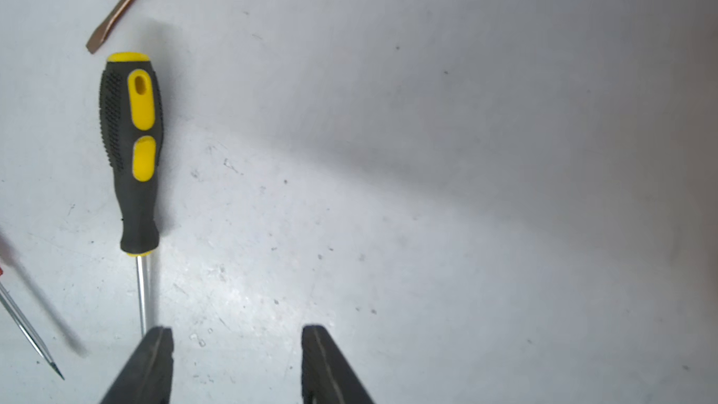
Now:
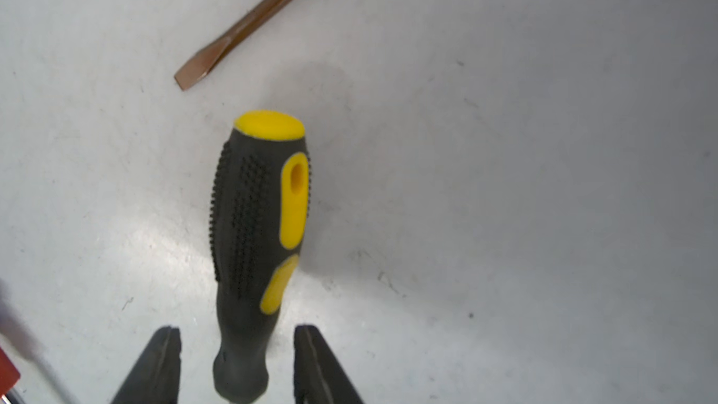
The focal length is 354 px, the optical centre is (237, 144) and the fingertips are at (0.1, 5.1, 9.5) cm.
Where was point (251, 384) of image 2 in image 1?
[141, 236]
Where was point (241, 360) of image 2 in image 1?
[132, 220]
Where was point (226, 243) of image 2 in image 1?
[106, 133]
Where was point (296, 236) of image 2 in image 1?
[147, 122]
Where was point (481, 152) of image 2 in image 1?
[269, 67]
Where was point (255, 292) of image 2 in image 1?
[125, 161]
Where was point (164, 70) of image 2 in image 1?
[80, 43]
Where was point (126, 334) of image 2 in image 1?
[72, 233]
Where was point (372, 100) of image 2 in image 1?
[201, 44]
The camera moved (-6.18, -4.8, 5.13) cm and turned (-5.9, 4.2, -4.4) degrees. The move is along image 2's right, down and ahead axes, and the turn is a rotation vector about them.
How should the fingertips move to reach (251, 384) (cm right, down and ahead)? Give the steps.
Same point in image 1: (141, 236)
Lens distortion: small
Corrected for the turn = (141, 236) rotated by (5.9, -4.2, 4.4) degrees = (109, 191)
Parallax in y = 191 − 384 = -193 px
Pixels from centre = 191 − 144 = 47 px
Depth = (focal length × move down − pixels from centre × move ahead) / parallax = (354 × (-4.8) − 47 × 5.13) / (-193) = (-1699.2 − 241.11) / (-193) = -1940.31 / (-193) = 10.1 cm
Right of the camera ≈ 0.4 cm
Down from the camera ≈ 6.4 cm
Offset = (right, down, depth) − fingertips = (0.4, 6.4, 10.1) − (0.1, 5.1, 9.5) = (0.3, 1.3, 0.6) cm
Would closing now pinch that exact spot? maybe
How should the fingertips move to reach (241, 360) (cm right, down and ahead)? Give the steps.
Same point in image 1: (132, 220)
Lens distortion: small
Corrected for the turn = (132, 220) rotated by (5.9, -4.2, 4.4) degrees = (101, 175)
Parallax in y = 175 − 360 = -185 px
Pixels from centre = 175 − 144 = 31 px
Depth = (focal length × move down − pixels from centre × move ahead) / parallax = (354 × (-4.8) − 31 × 5.13) / (-185) = (-1699.2 − 159.03) / (-185) = -1858.23 / (-185) = 10.0 cm
Right of the camera ≈ 0.1 cm
Down from the camera ≈ 5.6 cm
Offset = (right, down, depth) − fingertips = (0.1, 5.6, 10.0) − (0.1, 5.1, 9.5) = (0.0, 0.5, 0.5) cm
Would closing now pinch that exact spot? yes
